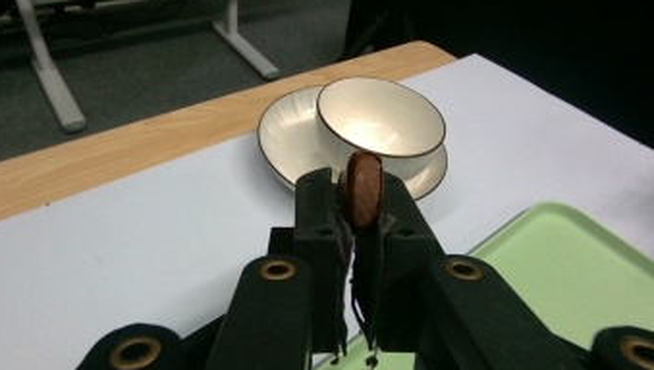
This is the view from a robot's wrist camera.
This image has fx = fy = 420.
The segment joining the surface at x=68, y=367 and the surface at x=70, y=268 has a length of 0.073 meters.
The segment joining the surface at x=58, y=342 and the surface at x=91, y=43 has a length of 1.777 meters.
The segment joining the surface at x=402, y=305 and the surface at x=24, y=303 has a length of 0.288 meters.
The range from the camera to the surface at x=91, y=43 is 1.677 meters.
Measured from the camera, the surface at x=402, y=305 is 0.082 meters away.
